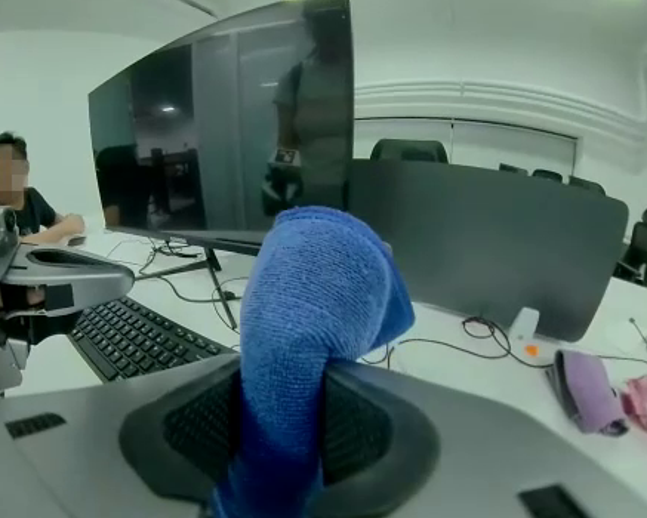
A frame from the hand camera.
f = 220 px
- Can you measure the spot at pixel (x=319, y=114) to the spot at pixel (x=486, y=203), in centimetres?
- About 26.9 cm.
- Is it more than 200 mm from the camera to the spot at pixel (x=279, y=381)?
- No.
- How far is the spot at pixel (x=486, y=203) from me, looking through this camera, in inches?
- About 11.8 in.
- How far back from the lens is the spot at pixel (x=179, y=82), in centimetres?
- About 24.3 cm.
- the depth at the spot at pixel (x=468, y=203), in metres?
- About 0.313 m.
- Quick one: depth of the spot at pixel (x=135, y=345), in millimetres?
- About 217 mm.
